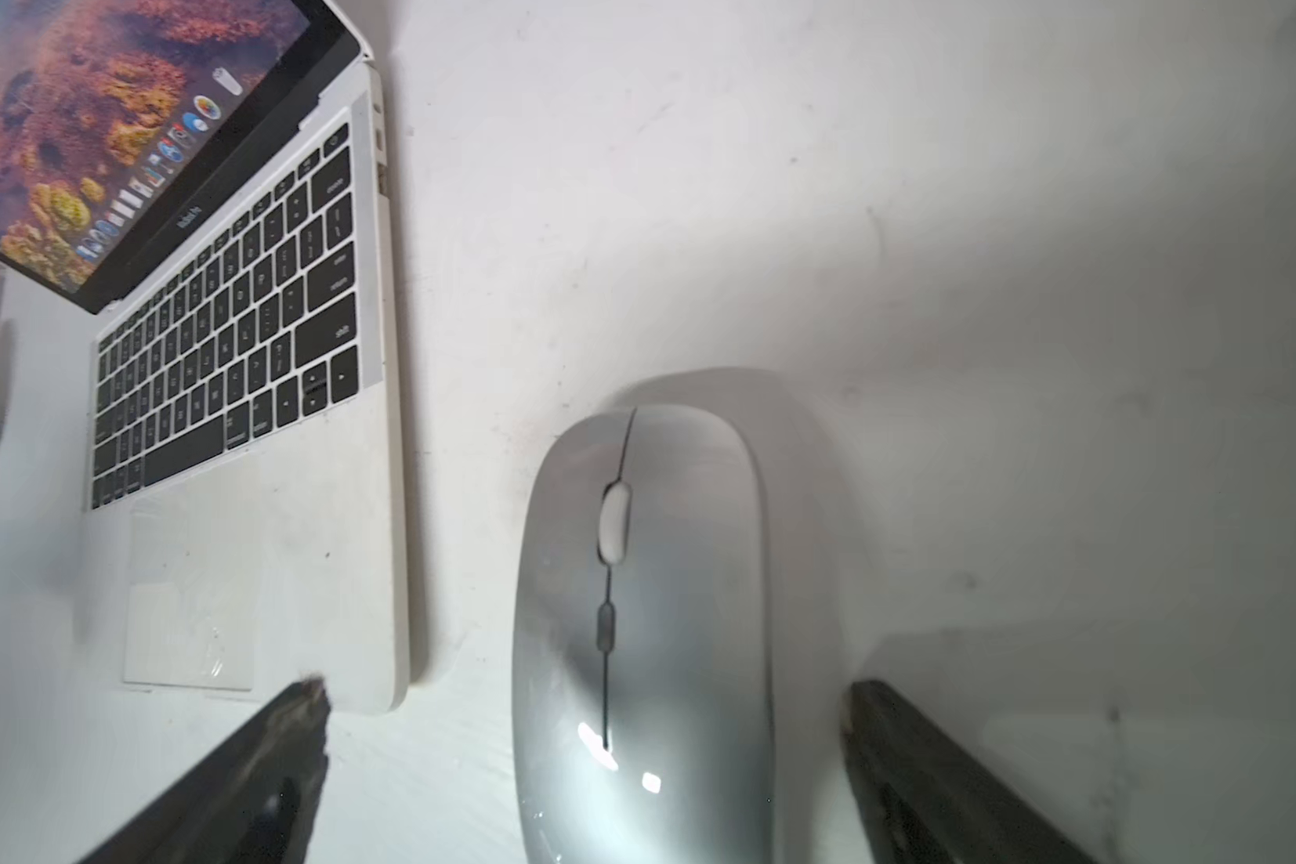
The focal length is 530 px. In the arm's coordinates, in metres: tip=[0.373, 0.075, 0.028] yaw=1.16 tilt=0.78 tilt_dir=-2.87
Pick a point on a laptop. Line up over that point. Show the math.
Laptop: at (114, 106)
Spot straight below the gripper: (591, 708)
Error right in the picture ≈ -0.235 m
Error up in the picture ≈ 0.184 m
Picture right, in the arm's axes = (cos(yaw), sin(yaw)) = (cos(1.16), sin(1.16)) = (0.399, 0.917)
Picture up, in the arm's axes = (-sin(yaw), cos(yaw)) = (-0.917, 0.399)
Move = error right × picture right + error up × picture up = -0.235 × (0.399, 0.917) + 0.184 × (-0.917, 0.399) = (-0.262, -0.142) m
Target = tip + move = (0.373, 0.075) + (-0.262, -0.142) = (0.111, -0.067) m
Distance to move = √((-0.262)² + (-0.142)²) = 0.298 m
Lined up before the move (within 0.02 m)? 0.298 ≥ 0.02, so no
